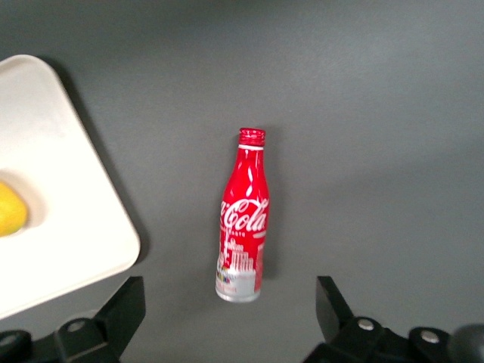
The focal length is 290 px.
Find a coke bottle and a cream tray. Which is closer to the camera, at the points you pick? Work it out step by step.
Coke bottle: at (243, 219), depth ≈ 29.9 cm
Cream tray: at (52, 190), depth ≈ 34.5 cm
Comparison: 29.9 < 34.5
Answer: coke bottle
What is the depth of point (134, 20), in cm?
31.5
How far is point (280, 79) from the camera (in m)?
0.322
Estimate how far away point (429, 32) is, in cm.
31.1
